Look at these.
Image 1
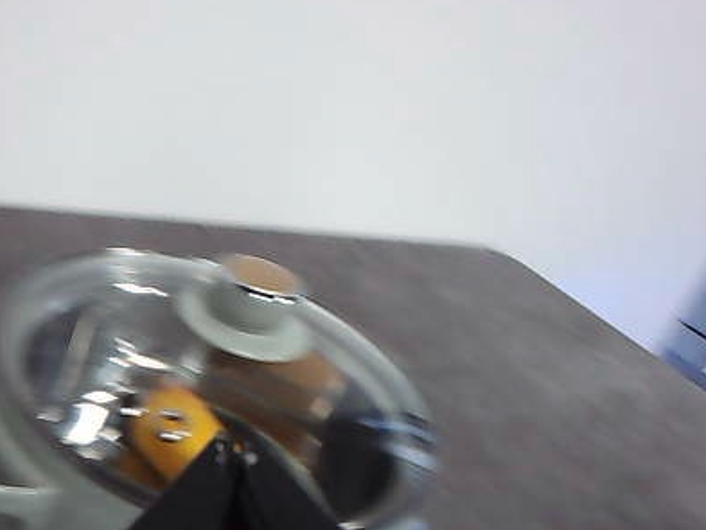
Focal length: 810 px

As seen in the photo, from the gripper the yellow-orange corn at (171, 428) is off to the left.
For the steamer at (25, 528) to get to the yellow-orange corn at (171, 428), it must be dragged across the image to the right.
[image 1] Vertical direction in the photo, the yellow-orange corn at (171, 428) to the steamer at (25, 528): down.
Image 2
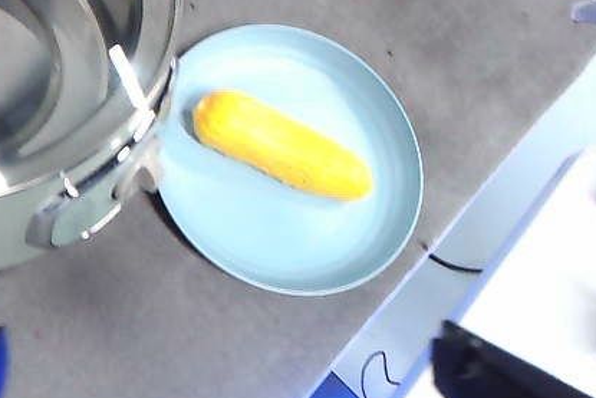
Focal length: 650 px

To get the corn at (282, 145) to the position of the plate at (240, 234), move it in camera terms 2.7 centimetres to the left, 5.9 centimetres down and 0.4 centimetres forward.
